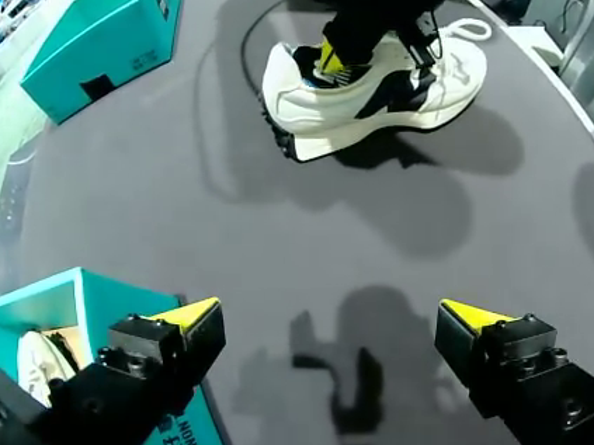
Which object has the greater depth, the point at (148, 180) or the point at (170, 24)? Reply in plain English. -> Out of the point at (148, 180) and the point at (170, 24), the one further from the camera is the point at (170, 24).
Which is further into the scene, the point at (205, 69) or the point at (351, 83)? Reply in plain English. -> Of the point at (205, 69) and the point at (351, 83), the one sitting further away is the point at (205, 69).
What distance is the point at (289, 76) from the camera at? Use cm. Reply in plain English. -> Looking through the camera, the point at (289, 76) is about 23.7 cm away.
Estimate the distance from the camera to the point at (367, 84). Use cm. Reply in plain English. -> Looking through the camera, the point at (367, 84) is about 24.7 cm away.
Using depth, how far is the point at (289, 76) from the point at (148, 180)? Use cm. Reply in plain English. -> The straight-line distance between the point at (289, 76) and the point at (148, 180) is 23.3 cm.
